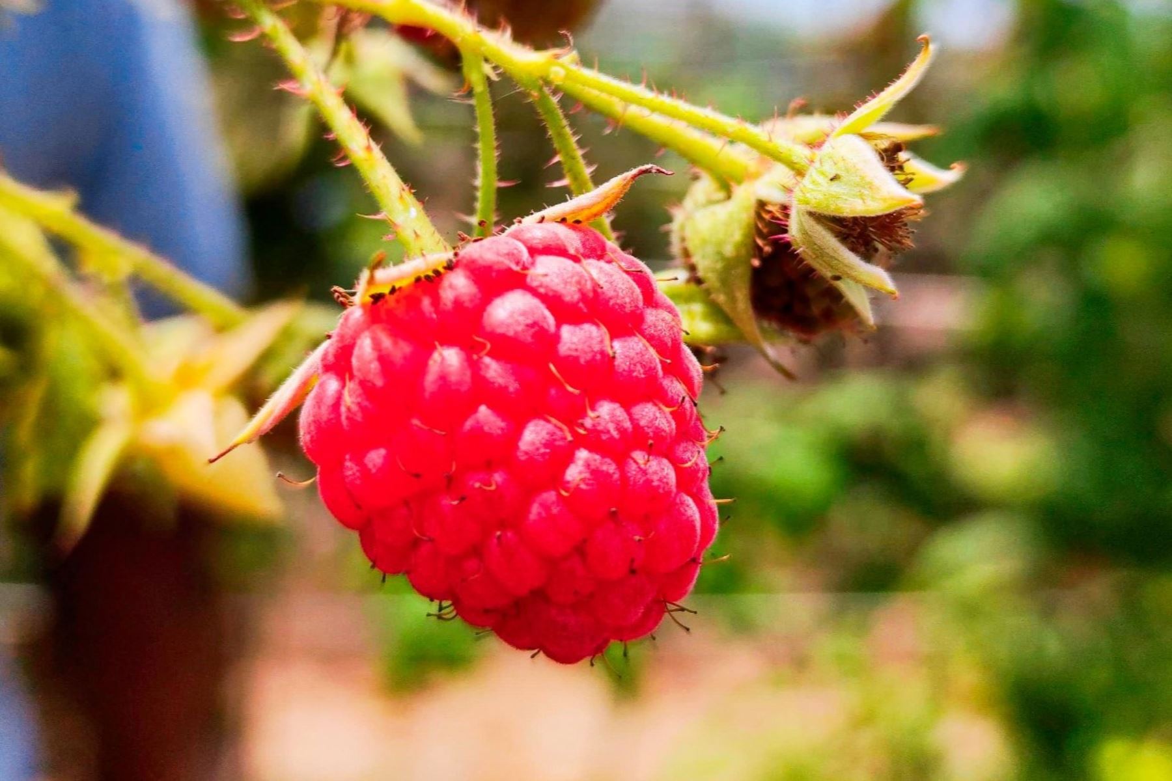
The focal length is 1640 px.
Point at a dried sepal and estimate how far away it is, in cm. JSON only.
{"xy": [833, 254], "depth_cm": 8.7}
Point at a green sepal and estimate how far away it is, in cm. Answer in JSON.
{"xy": [728, 259], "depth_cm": 9.4}
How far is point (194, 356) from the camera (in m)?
0.129
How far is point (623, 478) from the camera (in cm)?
8.3
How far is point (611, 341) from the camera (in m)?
0.083
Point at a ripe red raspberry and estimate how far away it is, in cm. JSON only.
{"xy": [521, 442], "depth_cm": 8.1}
